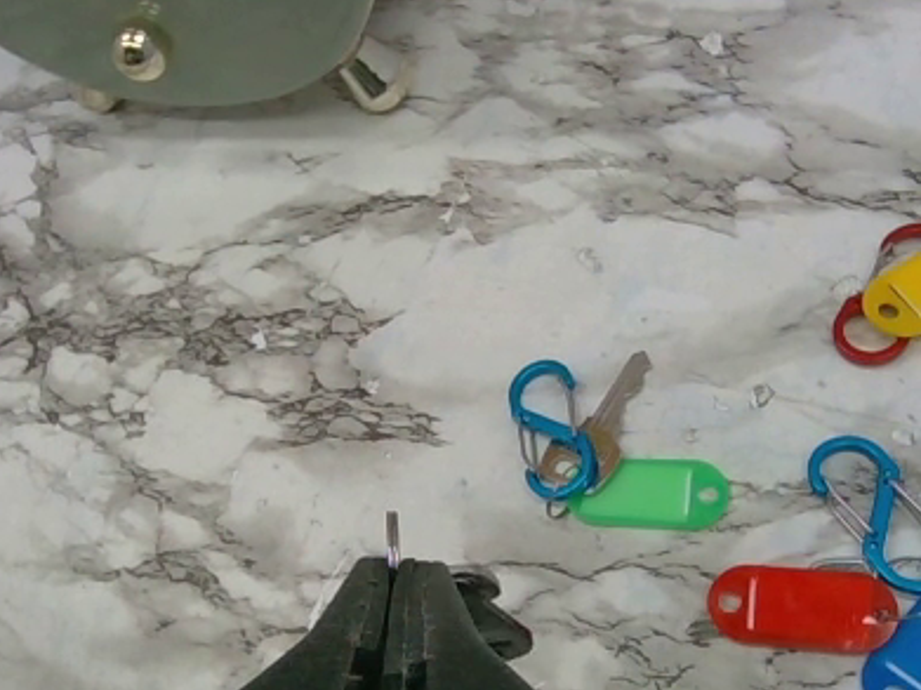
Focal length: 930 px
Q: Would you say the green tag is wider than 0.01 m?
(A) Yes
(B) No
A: (A) Yes
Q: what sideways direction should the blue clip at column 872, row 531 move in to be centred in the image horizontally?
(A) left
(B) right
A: (A) left
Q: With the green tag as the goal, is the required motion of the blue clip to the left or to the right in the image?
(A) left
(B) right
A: (A) left
